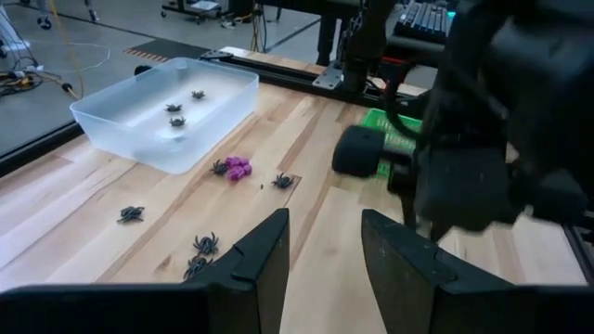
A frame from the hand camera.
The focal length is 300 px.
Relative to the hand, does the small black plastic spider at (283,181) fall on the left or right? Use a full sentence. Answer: The small black plastic spider at (283,181) lies to the gripper's left.
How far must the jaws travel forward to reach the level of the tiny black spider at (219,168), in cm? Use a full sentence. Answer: Depth-wise, along the approach, the tiny black spider at (219,168) lies in front of the fingers by 31.5cm.
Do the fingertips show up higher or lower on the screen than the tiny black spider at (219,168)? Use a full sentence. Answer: The fingertips are lower in the frame.
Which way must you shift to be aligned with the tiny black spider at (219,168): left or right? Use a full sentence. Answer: To line up with the tiny black spider at (219,168), the gripper must shift left.
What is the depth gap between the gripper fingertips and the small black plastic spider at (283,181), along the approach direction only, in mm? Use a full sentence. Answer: Looking down the gripper's axis, the fingertips are behind the small black plastic spider at (283,181) by 302mm.
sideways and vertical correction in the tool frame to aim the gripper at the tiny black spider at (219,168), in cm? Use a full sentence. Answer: Aligning the claw with the tiny black spider at (219,168) in the end effector's frame takes 12.8cm left and 9.2cm down.
